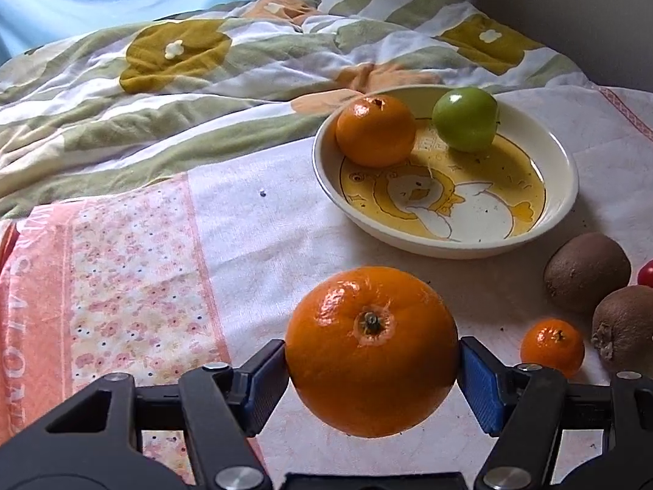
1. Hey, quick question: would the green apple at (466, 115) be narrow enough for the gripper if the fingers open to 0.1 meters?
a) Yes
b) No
a
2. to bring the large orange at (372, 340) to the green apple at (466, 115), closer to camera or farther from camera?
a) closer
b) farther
b
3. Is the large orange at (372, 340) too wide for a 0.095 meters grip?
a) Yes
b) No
b
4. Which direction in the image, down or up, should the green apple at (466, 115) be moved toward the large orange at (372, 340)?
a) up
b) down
b
